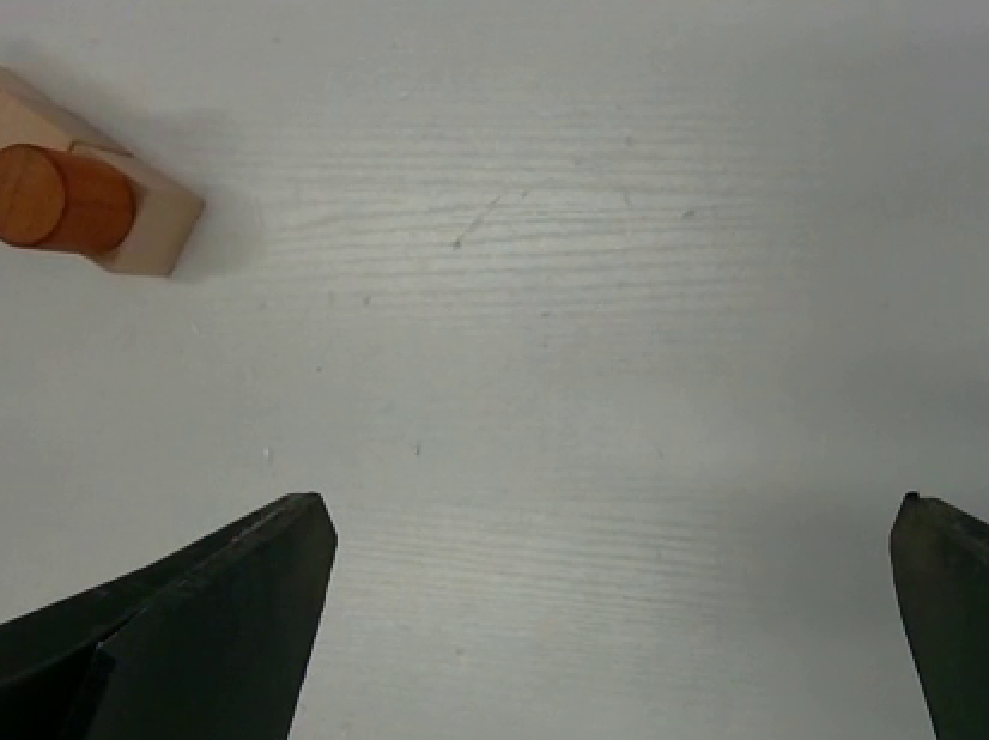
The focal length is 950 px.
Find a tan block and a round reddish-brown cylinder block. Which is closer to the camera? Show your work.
Tan block: pixel (168, 209), depth ≈ 29.9 cm
Round reddish-brown cylinder block: pixel (56, 202), depth ≈ 25.8 cm
Compare the depths: 25.8 < 29.9
Closer: round reddish-brown cylinder block
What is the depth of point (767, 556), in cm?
29.4
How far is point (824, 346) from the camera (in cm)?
28.7
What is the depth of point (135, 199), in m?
0.286
